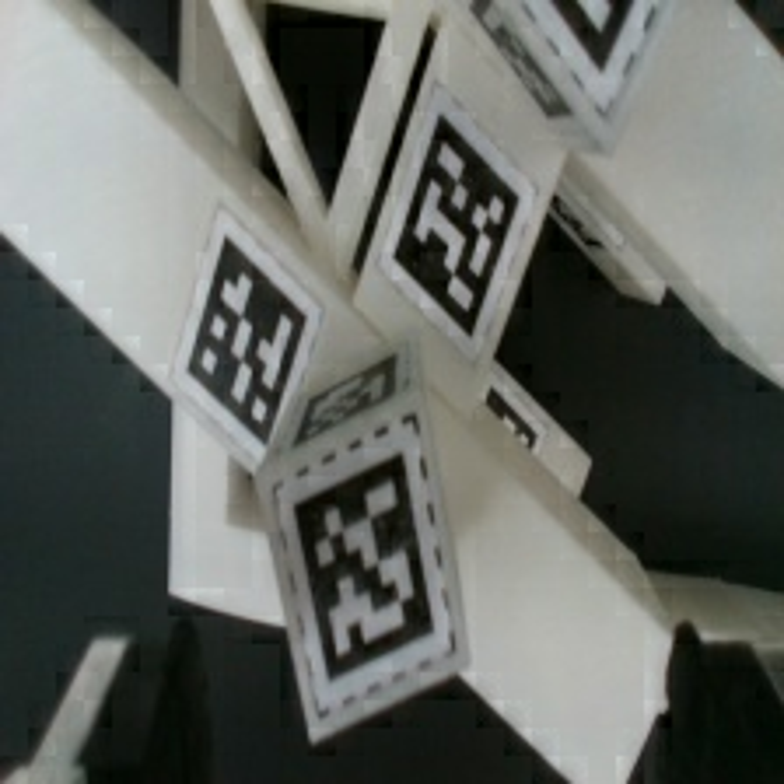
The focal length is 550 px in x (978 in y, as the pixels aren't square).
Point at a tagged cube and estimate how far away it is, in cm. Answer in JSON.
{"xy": [365, 568], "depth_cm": 9.6}
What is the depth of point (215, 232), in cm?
11.8
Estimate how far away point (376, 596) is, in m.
0.096
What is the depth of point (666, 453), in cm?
22.7
